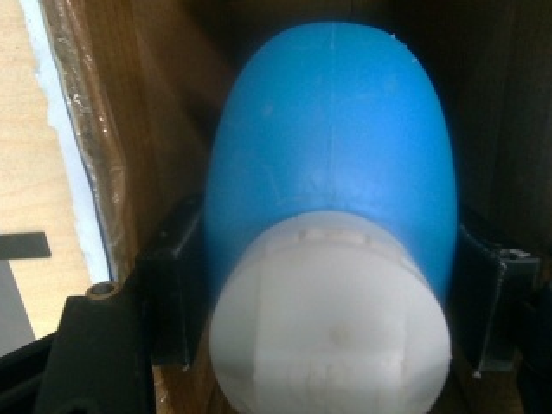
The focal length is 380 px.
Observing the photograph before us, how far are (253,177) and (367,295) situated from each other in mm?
32

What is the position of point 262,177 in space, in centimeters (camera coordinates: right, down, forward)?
(-0.3, -0.6, 7.3)

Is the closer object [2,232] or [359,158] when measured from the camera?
[359,158]

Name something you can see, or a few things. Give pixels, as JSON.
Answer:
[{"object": "white ribbed cap", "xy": [329, 213]}]

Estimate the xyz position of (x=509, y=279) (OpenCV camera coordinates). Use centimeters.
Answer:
(4.3, 1.3, 6.8)

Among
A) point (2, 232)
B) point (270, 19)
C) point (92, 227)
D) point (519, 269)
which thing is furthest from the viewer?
point (2, 232)

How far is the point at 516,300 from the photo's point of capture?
0.070 metres

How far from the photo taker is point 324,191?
0.069m

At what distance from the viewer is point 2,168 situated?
275 millimetres

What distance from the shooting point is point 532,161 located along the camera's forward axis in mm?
93

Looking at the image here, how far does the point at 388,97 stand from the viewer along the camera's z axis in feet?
0.243

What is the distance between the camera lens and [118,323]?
0.193ft

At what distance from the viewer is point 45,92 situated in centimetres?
24.1

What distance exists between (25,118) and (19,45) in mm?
47

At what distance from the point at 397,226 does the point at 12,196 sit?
0.305 meters

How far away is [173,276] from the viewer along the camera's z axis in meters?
0.069

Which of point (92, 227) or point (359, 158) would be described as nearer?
point (359, 158)

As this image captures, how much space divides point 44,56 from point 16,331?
1183 millimetres
